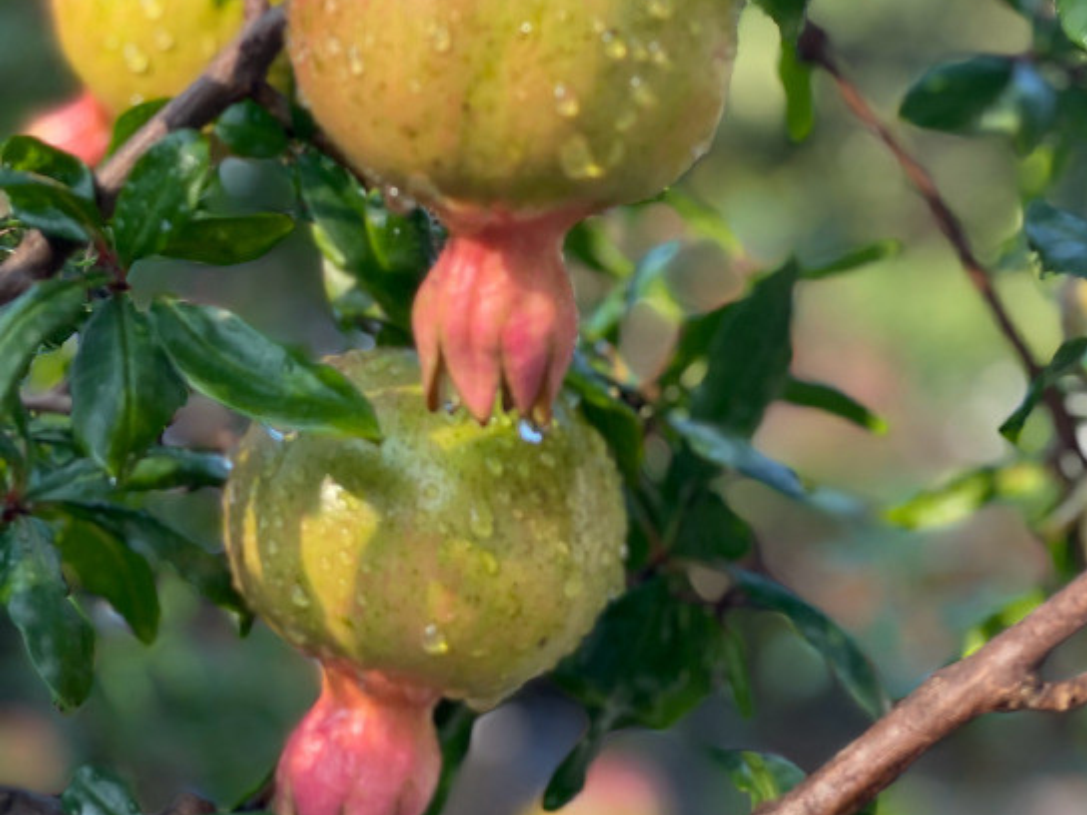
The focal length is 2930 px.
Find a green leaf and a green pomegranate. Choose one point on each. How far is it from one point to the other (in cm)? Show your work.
Green leaf: pixel (258, 372), depth ≈ 49.8 cm
Green pomegranate: pixel (510, 60), depth ≈ 46.1 cm
Offset in the image plane ≈ 6.9 cm
Depth offset = 49.8 - 46.1 = 3.7 cm
Distance = √(offset in the image plane² + depth offset²) = √(6.9² + 3.7²) = 7.8 cm
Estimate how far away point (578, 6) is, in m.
0.461
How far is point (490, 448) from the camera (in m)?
0.538
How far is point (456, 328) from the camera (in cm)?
49.4
